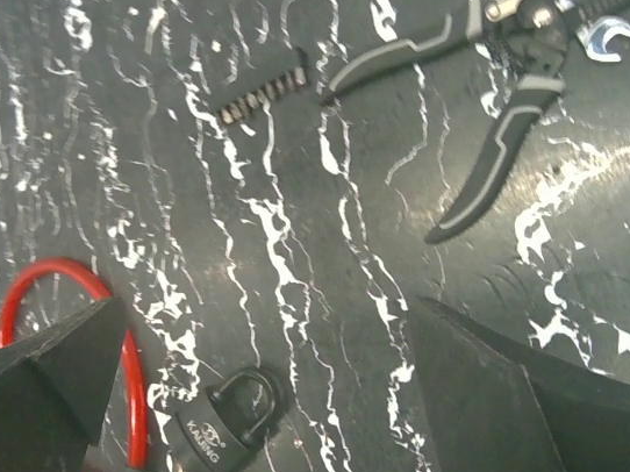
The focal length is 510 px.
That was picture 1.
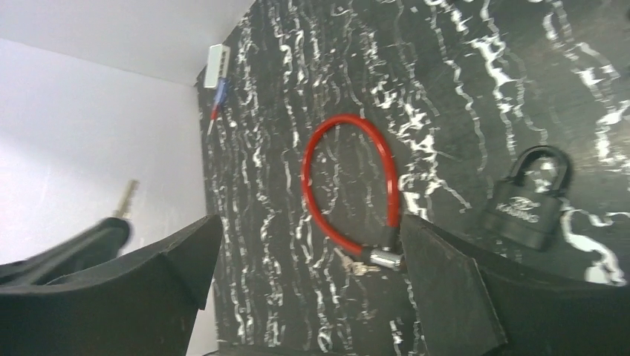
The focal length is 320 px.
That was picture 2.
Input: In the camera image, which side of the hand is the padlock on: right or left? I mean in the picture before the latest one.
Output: Left
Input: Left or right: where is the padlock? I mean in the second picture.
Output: Right
